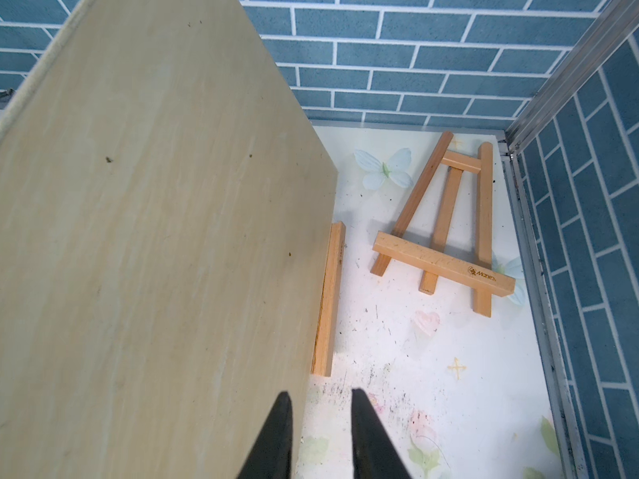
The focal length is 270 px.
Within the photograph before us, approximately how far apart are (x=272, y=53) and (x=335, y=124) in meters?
0.161

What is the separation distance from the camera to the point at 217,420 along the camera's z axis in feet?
0.626

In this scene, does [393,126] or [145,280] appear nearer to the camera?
[145,280]

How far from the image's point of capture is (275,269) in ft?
0.881

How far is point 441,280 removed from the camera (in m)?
0.425

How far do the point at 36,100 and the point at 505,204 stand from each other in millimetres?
572

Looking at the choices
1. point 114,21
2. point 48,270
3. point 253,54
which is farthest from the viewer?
point 253,54

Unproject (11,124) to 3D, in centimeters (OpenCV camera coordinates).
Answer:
(-12.4, -4.3, 10.6)

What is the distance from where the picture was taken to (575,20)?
1.269 feet

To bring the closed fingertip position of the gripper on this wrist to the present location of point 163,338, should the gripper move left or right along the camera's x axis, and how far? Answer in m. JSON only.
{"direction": "left", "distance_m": 0.092}

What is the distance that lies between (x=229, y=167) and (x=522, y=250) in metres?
0.490

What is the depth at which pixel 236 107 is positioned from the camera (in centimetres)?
22.3

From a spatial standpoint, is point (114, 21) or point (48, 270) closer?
point (48, 270)

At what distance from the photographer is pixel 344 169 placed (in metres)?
0.501

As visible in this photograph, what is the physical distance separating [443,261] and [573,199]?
9.61 inches

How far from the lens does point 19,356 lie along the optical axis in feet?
0.342

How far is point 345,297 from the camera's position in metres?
0.412

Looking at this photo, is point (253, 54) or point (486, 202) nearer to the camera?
point (253, 54)

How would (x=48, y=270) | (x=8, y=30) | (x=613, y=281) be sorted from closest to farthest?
(x=48, y=270), (x=613, y=281), (x=8, y=30)

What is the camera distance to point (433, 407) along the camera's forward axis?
0.356 metres

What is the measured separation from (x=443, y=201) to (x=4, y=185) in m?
0.494

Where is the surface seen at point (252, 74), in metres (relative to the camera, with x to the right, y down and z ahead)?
(-0.060, -0.137, 0.242)

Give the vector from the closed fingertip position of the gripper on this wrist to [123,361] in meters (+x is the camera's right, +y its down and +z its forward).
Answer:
(-0.102, 0.007, 0.044)

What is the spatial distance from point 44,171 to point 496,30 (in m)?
0.536

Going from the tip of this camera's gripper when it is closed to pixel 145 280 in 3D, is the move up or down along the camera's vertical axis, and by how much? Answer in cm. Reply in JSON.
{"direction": "up", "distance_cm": 3.1}

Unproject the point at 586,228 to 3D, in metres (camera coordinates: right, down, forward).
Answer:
(0.393, -0.016, 0.406)

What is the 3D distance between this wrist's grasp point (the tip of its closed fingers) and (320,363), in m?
0.247
